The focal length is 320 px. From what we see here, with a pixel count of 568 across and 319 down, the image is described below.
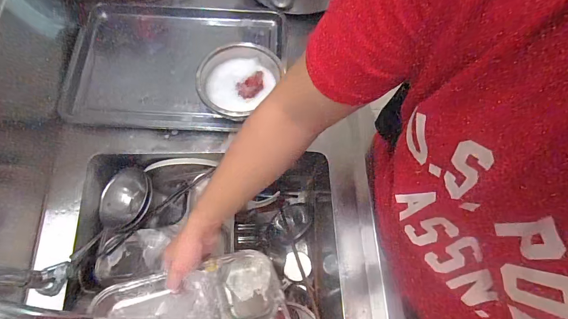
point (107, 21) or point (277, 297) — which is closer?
point (277, 297)

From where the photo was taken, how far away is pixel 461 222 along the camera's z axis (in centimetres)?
30.7

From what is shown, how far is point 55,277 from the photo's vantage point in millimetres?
483

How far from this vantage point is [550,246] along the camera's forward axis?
0.234 metres

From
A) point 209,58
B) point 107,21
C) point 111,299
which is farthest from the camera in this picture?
point 107,21

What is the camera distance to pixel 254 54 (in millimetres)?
670

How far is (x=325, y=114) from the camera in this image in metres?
0.420

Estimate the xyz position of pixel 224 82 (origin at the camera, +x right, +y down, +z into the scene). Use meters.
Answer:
(-0.128, -0.163, 0.676)

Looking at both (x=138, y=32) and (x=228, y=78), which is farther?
(x=138, y=32)

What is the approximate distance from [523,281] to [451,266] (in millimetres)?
85

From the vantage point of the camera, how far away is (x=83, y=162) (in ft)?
2.083

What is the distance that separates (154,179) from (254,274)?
0.317 meters

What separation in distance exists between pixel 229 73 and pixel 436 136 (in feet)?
1.577

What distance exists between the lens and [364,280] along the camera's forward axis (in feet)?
1.999

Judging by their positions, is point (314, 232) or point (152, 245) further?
point (314, 232)

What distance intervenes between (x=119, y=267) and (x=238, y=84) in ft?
1.503

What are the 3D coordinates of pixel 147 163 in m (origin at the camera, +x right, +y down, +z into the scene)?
(-0.296, 0.009, 0.668)

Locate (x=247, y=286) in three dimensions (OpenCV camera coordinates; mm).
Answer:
(-65, 221, 547)

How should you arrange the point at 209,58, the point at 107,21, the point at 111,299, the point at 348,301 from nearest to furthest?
the point at 111,299, the point at 348,301, the point at 209,58, the point at 107,21

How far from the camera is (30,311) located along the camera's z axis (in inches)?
10.96

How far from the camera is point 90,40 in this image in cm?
74.8

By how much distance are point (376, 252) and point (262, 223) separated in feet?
1.039

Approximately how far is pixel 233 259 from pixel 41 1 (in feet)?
2.326
